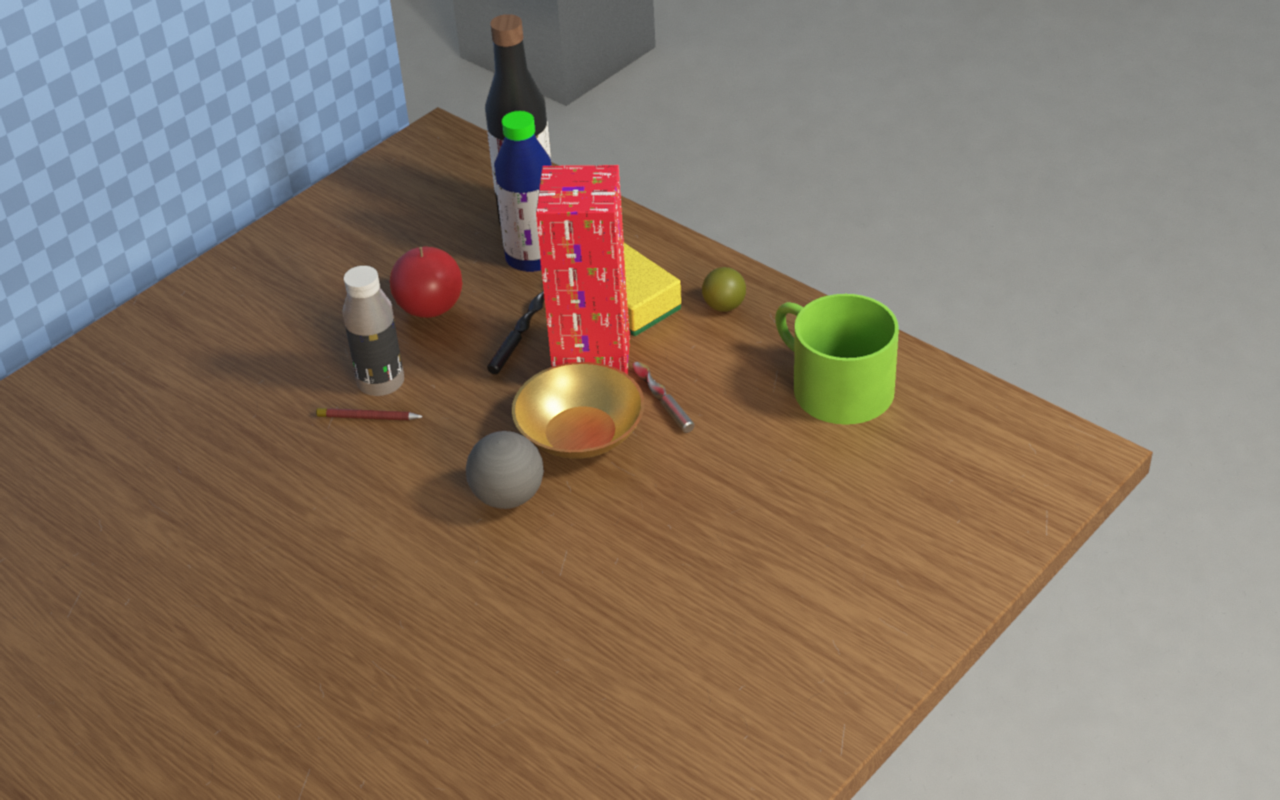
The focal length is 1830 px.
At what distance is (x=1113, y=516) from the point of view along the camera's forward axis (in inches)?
110.25

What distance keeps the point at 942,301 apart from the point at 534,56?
3.360 feet

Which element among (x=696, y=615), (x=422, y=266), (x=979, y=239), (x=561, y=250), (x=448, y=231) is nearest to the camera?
(x=696, y=615)

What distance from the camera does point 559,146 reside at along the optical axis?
3.60 meters

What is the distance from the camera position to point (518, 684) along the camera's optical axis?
4.739ft

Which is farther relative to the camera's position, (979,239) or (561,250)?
(979,239)

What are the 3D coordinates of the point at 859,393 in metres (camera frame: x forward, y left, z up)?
(1.622, -0.195, 0.006)

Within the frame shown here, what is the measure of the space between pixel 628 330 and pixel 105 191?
0.56 m

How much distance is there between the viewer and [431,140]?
6.590ft

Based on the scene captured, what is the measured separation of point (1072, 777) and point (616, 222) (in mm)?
1247

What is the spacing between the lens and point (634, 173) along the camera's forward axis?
11.544 ft

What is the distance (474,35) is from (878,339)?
228.0 cm

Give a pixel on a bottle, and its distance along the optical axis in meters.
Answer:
(371,333), 1.652 meters

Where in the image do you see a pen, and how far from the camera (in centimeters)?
(366, 414), 167.5 centimeters

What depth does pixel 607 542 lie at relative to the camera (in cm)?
155.3

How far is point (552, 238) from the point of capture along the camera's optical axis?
1580 millimetres

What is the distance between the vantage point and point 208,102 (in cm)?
188.9

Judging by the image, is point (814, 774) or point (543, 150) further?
point (543, 150)

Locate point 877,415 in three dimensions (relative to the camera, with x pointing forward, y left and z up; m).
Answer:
(1.651, -0.214, -0.014)
